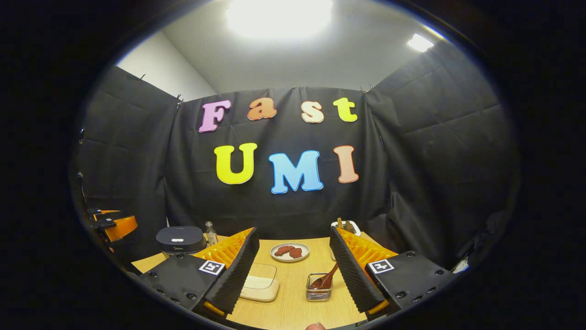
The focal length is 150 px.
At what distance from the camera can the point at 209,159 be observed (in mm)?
1043

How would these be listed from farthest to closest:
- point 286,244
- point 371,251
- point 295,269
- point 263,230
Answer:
point 263,230
point 286,244
point 295,269
point 371,251

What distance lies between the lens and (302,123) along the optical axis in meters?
1.101

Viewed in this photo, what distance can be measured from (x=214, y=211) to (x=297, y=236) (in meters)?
0.661

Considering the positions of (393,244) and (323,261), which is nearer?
(323,261)

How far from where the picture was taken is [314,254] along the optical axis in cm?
62.2

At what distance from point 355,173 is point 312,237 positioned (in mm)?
622

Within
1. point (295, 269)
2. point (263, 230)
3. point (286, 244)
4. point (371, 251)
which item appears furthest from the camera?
point (263, 230)

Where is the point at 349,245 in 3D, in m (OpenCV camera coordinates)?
(0.045, 0.072, 0.099)

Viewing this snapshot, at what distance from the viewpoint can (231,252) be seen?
0.281 ft

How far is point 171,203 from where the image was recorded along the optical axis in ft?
3.100

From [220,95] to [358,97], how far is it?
1.350 m

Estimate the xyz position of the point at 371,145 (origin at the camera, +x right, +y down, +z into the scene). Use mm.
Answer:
(633, -207, 1075)

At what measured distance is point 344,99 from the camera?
117.5 cm

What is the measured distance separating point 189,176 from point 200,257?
126.7cm

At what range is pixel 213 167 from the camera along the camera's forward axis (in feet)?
3.386

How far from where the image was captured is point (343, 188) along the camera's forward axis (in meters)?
1.021

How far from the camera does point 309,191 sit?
1012mm

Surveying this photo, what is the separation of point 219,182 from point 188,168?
0.359 metres

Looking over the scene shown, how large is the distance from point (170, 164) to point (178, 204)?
16.44 inches

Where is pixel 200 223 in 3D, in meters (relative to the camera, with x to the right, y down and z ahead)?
(-0.773, 0.519, 0.953)

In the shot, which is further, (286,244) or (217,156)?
(217,156)

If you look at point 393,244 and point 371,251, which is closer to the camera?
point 371,251
